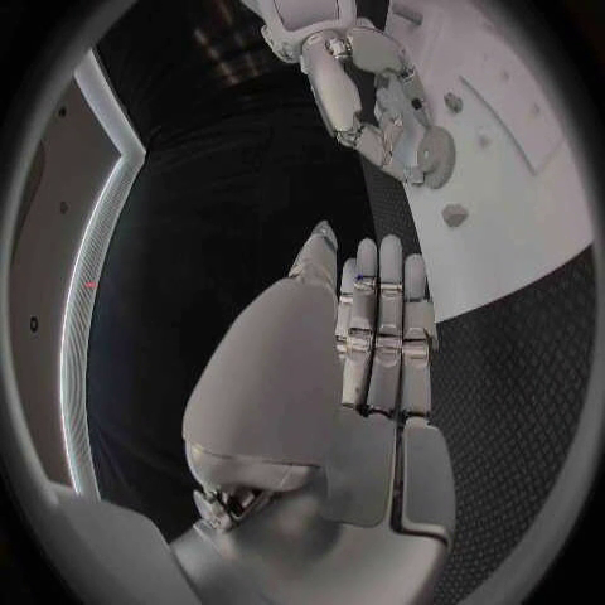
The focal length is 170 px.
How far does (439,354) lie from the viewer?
163mm

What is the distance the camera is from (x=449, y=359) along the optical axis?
0.479 ft

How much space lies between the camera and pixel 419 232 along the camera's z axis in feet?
0.639

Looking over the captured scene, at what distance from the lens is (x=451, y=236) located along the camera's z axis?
0.443ft

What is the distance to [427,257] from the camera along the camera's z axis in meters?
0.182

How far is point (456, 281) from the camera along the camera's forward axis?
13.4cm

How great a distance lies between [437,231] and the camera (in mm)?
157

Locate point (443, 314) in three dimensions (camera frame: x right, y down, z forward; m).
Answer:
(0.158, 0.010, 0.159)

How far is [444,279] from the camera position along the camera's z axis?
0.154m

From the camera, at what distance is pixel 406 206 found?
0.221m
